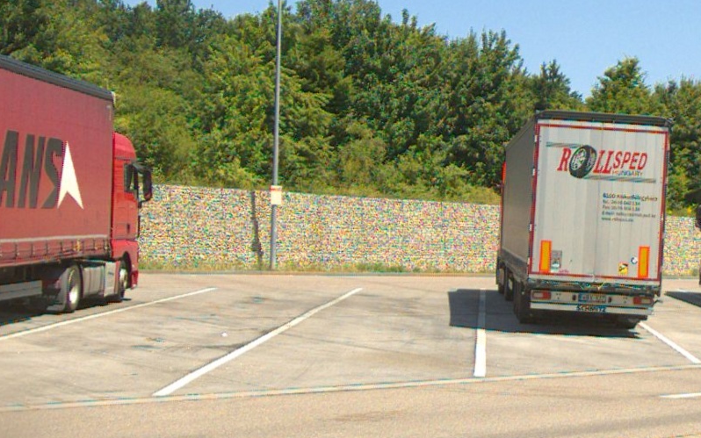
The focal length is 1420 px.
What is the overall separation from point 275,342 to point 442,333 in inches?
158

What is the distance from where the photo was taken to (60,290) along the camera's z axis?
85.8 ft

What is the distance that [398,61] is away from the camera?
57.9 meters

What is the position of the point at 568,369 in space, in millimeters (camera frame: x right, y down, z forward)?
(3103, 2039, 19960)

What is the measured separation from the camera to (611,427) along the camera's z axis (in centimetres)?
1261

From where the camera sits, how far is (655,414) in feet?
44.7

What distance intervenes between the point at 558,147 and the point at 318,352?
748cm

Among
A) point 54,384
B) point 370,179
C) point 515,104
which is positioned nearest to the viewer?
point 54,384

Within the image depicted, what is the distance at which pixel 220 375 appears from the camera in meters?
17.8

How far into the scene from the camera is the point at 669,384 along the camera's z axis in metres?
17.7

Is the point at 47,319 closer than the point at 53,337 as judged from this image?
No

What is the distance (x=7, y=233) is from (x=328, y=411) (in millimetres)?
10158

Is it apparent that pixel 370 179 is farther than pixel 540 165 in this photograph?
Yes

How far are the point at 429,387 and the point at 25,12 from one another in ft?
108

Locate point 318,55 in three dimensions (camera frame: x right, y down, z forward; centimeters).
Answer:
(-120, -607, 5617)

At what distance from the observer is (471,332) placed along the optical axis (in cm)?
2605

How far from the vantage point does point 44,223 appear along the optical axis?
2463 cm

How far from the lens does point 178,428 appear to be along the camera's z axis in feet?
40.9

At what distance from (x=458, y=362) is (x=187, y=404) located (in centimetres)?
635

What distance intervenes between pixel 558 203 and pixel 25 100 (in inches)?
378

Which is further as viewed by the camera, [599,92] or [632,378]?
[599,92]

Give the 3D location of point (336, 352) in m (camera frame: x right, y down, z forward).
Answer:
(-0.20, 1.90, 21.31)

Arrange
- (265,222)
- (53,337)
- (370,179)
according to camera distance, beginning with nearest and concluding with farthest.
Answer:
(53,337) < (265,222) < (370,179)
